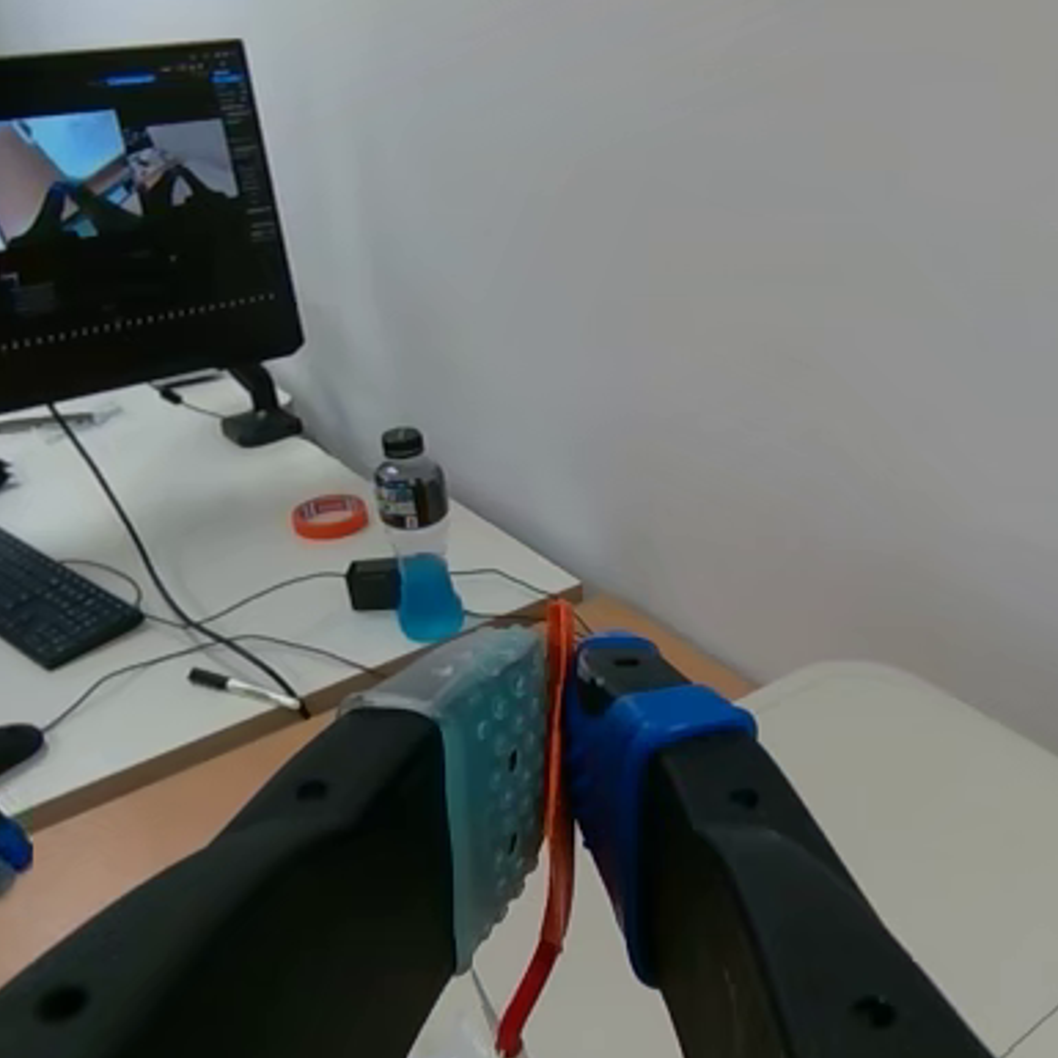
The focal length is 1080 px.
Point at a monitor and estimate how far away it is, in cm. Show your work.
Position in the image: (4, 234)
Edge pixels: (12, 59), (36, 402)
Size in the image = √((36 - 12)² + (402 - 59)²) = 344 px
Real size ≈ 37.2 cm
Distance from the camera = focal length · real size / size in the image = 1080 · 37.2 / 344 = 116.8 cm
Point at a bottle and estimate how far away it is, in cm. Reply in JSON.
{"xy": [408, 482], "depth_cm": 105.4}
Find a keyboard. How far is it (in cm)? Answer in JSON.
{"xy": [48, 611], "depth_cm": 119.9}
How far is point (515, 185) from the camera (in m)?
1.07
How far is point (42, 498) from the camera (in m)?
1.47
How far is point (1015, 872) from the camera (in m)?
0.56
